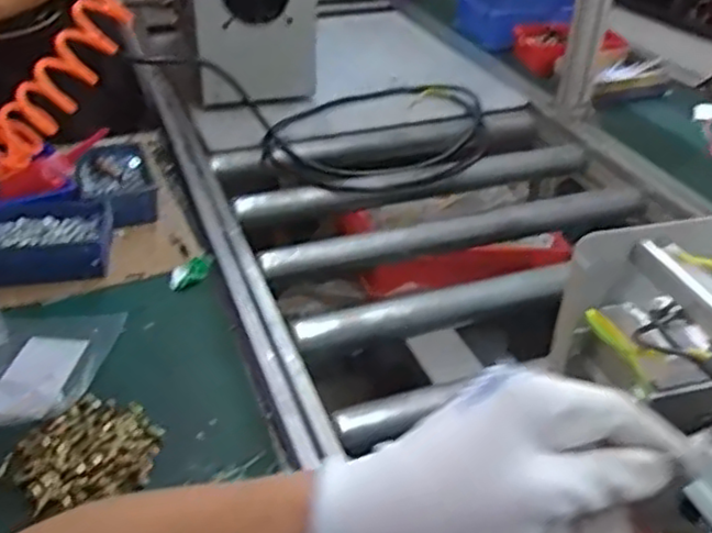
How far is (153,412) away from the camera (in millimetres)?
673

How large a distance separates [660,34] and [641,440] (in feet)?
6.47

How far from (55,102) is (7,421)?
17.18 inches

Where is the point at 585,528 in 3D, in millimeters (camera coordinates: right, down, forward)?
(97, 111, 311)

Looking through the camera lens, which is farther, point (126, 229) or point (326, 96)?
point (326, 96)

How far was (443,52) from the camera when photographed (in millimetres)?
1583

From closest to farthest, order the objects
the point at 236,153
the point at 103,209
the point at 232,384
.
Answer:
the point at 232,384 < the point at 103,209 < the point at 236,153

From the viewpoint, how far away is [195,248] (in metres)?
0.89

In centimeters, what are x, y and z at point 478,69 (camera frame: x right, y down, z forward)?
(25.2, -40.4, 152.7)

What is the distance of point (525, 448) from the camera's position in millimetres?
289

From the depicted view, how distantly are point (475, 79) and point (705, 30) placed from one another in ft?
2.73

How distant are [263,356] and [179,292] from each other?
141mm

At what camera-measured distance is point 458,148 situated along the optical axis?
124.0 centimetres

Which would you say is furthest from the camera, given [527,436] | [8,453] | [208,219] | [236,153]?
[236,153]

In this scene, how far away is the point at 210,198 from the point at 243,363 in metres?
0.38

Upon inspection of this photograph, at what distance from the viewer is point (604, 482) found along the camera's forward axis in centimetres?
29.0

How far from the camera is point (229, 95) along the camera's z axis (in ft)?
4.20

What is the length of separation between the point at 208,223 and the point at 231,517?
0.68 m

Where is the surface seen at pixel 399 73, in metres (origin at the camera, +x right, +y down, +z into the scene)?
(0.088, -0.390, 1.499)

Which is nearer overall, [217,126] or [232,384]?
[232,384]

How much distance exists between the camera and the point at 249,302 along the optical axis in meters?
0.83

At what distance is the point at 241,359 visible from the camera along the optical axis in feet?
2.44

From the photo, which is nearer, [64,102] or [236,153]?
[64,102]
